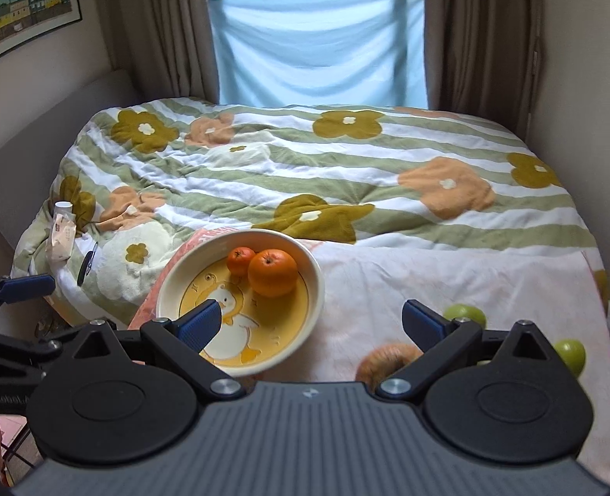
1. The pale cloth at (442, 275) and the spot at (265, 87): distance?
57.4 inches
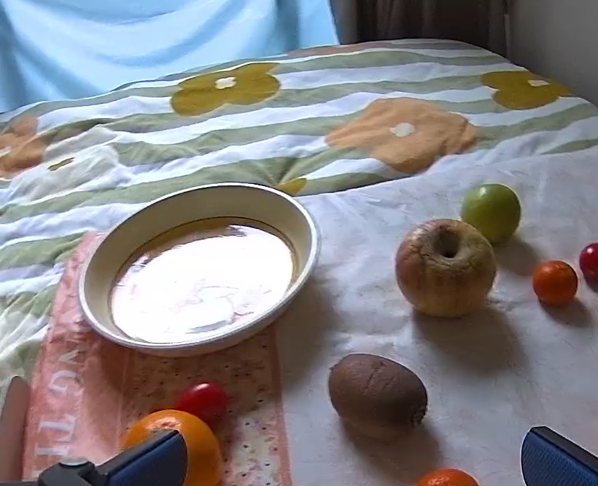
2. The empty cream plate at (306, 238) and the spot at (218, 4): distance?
54.4 inches
